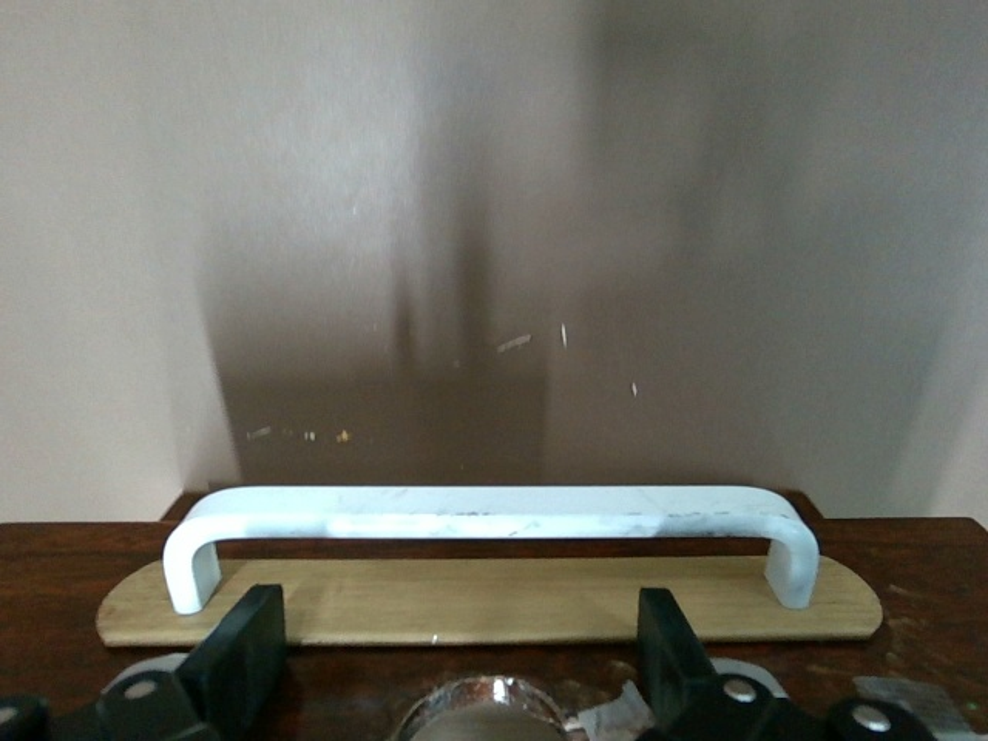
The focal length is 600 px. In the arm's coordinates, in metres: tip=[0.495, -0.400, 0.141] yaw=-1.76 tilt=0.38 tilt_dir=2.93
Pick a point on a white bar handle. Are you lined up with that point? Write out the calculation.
White bar handle: pixel (496, 511)
Where the gripper would land: (478, 365)
Offset right in the picture: about 0.010 m
Offset up in the picture: about 0.012 m (measured parallel to the ground, though from here the point appears below the landing spot)
Picture right, in the arm's axes = (cos(yaw), sin(yaw)) = (cos(-1.76), sin(-1.76)) = (-0.188, -0.982)
Picture up, in the arm's axes = (-sin(yaw), cos(yaw)) = (0.982, -0.188)
Move = offset right * picture right + offset up * picture up = 0.010 * (-0.188, -0.982) + 0.012 * (0.982, -0.188) = (0.010, -0.012) m
New position = tip + move = (0.495, -0.400) + (0.010, -0.012) = (0.505, -0.412) m
Distance to move = sqrt(0.010^2 + (-0.012)^2) = 0.016 m
Lined up (within 0.02 m)? 0.016 < 0.02, so yes
